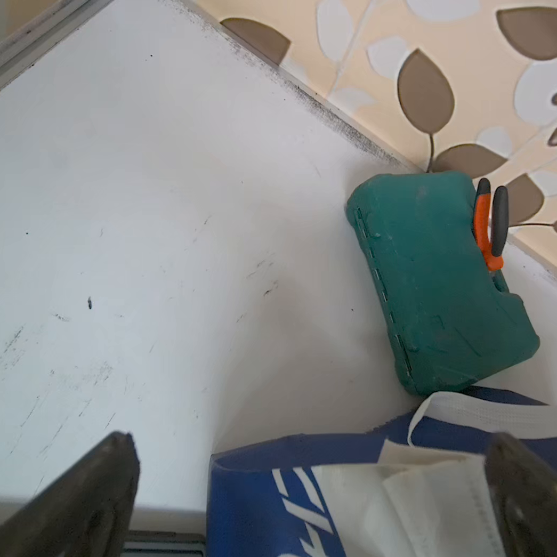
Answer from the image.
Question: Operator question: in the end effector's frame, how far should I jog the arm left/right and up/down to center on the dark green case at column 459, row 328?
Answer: Right 6.5 in and down 6.5 in.

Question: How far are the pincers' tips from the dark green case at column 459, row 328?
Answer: Around 13.6 in.

